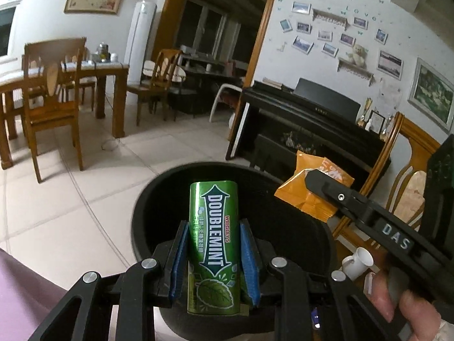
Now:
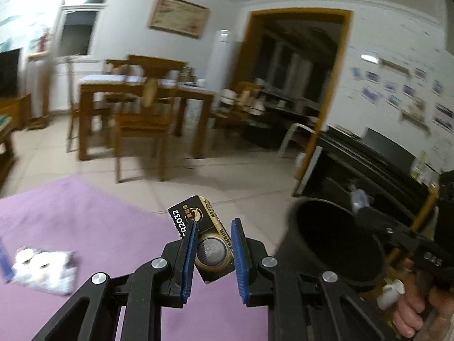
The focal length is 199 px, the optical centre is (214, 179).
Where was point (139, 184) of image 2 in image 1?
[60, 179]
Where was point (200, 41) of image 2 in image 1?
[118, 16]
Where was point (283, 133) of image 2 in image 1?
[212, 97]
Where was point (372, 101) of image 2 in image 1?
[304, 52]
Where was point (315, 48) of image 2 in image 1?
[243, 9]
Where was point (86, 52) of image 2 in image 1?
[6, 53]
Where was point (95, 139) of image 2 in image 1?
[20, 142]
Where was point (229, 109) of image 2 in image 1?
[150, 80]
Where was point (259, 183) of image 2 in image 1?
[188, 151]
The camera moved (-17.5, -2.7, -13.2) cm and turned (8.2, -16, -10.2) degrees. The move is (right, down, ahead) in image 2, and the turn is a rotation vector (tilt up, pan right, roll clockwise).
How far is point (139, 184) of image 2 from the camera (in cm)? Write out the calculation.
Match in image 1: (60, 179)
Lens distortion: too large to triangulate
Depth: about 160.8 cm
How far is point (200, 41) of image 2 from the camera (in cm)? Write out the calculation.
Match in image 1: (118, 16)
Lens distortion: too large to triangulate
Depth: about 308.0 cm
